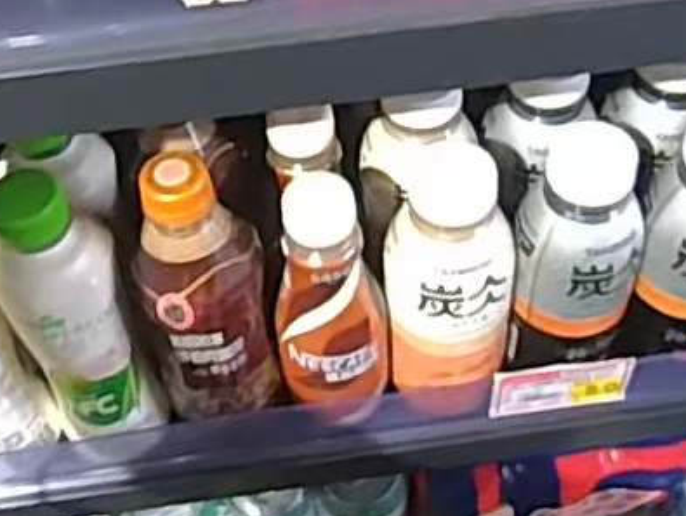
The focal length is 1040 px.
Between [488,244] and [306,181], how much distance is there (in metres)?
0.09

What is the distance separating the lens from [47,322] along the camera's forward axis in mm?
463

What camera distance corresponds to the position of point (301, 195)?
46.7 cm

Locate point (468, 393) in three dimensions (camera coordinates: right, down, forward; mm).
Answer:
(68, 74, 567)

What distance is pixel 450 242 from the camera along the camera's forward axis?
1.585 ft

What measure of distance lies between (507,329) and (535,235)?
0.252ft

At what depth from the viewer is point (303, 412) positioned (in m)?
0.56

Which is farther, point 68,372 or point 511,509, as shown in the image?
point 511,509

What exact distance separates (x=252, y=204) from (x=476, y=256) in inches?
4.86

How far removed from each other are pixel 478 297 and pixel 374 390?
0.09 metres

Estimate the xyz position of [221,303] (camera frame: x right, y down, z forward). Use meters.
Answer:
(-0.055, 0.021, 0.473)

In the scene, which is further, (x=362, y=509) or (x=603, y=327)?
(x=362, y=509)

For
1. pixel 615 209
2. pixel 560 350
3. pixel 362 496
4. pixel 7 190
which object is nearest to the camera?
pixel 7 190

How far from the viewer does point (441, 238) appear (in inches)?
19.04

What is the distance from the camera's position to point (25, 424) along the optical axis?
0.54 m

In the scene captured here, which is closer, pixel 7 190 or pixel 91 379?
pixel 7 190

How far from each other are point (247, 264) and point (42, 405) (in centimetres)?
16.2

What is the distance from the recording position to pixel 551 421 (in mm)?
581

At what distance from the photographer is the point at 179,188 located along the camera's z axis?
439mm

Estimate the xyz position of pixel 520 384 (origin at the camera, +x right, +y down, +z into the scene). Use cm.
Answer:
(9.4, 6.7, 54.9)

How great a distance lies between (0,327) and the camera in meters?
0.49

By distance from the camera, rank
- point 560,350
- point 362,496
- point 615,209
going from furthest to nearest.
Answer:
point 362,496, point 560,350, point 615,209

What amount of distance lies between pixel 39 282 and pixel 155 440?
151 millimetres
